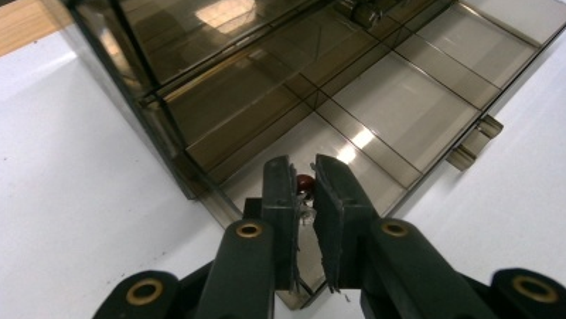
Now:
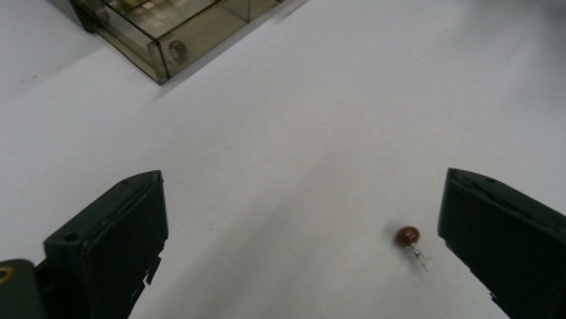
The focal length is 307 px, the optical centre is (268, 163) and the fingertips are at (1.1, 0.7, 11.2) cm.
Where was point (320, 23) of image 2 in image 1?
[512, 195]
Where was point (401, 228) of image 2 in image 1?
out of view
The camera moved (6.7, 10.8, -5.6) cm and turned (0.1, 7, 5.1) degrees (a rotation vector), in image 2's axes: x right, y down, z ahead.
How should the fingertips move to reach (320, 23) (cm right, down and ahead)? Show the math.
In image 1: (512, 195)
Lens distortion: small
Corrected for the turn = (512, 195) rotated by (-0.1, -7, -5.1) degrees = (458, 174)
Disparity in y = 174 - 23 = 151 px
Pixels from centre = 174 - 163 = 11 px
Depth = (focal length * move down - pixels from centre * move ahead) / disparity = (307 * 10.8 - 11 * (-5.6)) / 151 = (3315.6 - (-61.6)) / 151 = 3377.2 / 151 = 22.4 cm
Right of the camera = (x - centre x) * depth / focal length = (320 - 268) * 22.4 / 307 = 3.8 cm
Down from the camera = (y - centre y) * depth / focal length = (23 - 163) * 22.4 / 307 = -10.2 cm
Offset = (right, down, depth) - fingertips = (3.8, -10.2, 22.4) - (1.1, 0.7, 11.2) = (2.7, -10.9, 11.2) cm
Would closing now pinch that exact spot? no
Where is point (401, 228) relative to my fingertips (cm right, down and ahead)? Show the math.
In image 1: out of view, so can't triangulate
Estimated depth ~ 14.0 cm
Right of the camera = (x - centre x) * depth / focal length = (401 - 268) * 14.0 / 307 = 6.1 cm
Down from the camera = (y - centre y) * depth / focal length = (228 - 163) * 14.0 / 307 = 3.0 cm
Offset = (right, down, depth) - fingertips = (6.1, 3.0, 14.0) - (1.1, 0.7, 11.2) = (5.0, 2.3, 2.8) cm
Would closing now pinch that exact spot? no
